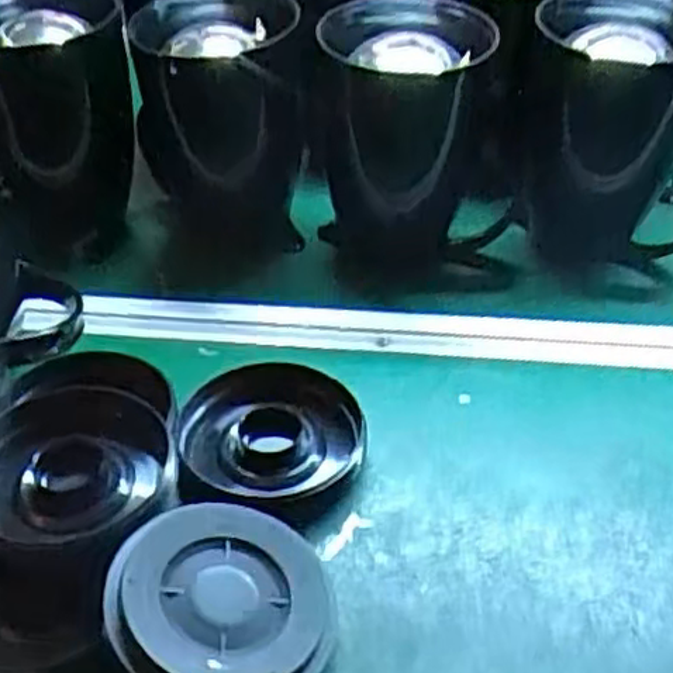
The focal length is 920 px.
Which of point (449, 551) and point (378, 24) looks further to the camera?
point (378, 24)

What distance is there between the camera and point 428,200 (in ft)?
2.587

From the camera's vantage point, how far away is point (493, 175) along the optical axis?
77.5 cm

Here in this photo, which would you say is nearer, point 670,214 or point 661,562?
point 661,562

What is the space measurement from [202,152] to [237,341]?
0.195 m

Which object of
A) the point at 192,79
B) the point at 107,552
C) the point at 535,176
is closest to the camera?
the point at 107,552

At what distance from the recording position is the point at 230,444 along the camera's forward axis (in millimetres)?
609

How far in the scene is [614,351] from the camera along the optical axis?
69.1 centimetres

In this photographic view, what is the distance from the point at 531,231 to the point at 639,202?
8.8 centimetres

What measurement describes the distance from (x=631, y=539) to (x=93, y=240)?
0.556 meters

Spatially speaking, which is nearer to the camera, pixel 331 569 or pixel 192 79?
pixel 331 569

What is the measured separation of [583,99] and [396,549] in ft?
1.273

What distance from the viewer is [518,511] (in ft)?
1.906

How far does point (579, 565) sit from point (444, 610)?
89mm

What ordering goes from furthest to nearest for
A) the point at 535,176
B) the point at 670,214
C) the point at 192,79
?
the point at 670,214, the point at 535,176, the point at 192,79

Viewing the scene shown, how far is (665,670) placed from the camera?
491 mm

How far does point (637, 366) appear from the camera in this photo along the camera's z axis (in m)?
0.682

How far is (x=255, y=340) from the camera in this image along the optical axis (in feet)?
2.271

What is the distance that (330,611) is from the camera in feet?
1.626

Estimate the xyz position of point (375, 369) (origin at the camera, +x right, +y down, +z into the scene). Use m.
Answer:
(0.028, 0.024, 0.665)

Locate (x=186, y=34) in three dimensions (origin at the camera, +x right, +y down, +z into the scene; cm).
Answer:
(-11.5, -23.2, 71.1)

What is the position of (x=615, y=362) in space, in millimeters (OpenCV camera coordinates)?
(206, 19, 688)

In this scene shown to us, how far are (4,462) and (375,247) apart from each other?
1.241 feet
